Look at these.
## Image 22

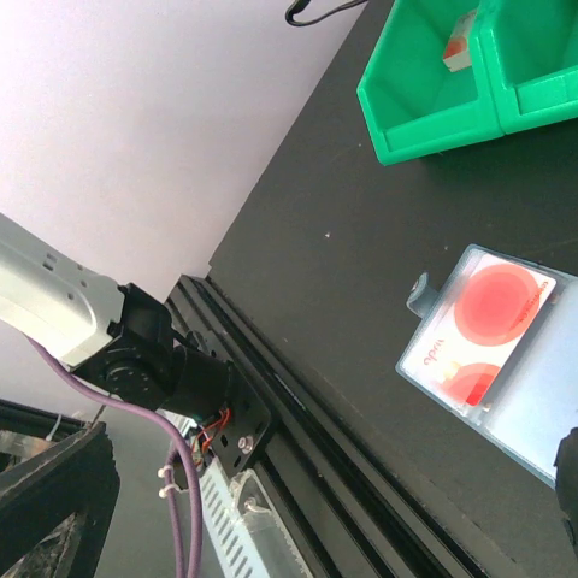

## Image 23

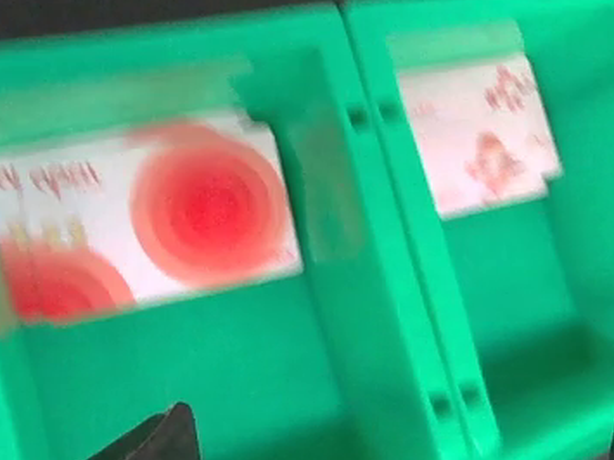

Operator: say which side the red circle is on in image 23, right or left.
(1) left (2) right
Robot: 1
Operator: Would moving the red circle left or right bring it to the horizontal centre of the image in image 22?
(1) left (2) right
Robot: 1
